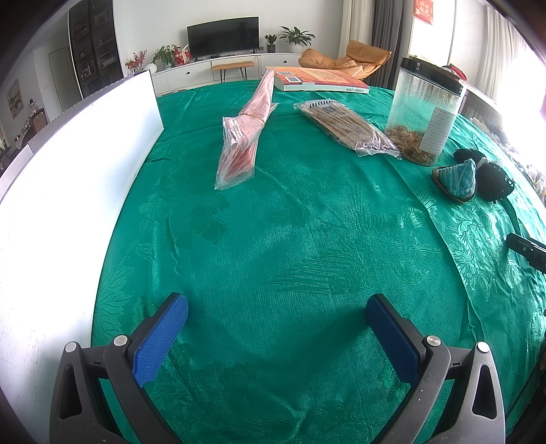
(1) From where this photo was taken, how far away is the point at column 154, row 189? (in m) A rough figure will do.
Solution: 0.17 m.
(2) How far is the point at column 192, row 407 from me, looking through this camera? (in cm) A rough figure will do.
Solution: Around 7 cm.
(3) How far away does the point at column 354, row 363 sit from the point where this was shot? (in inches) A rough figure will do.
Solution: The camera is 4 in from the point at column 354, row 363.
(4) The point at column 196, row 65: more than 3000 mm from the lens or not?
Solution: no
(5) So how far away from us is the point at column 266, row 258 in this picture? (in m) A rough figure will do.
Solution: 0.13 m or so.
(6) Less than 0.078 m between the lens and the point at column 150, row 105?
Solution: no
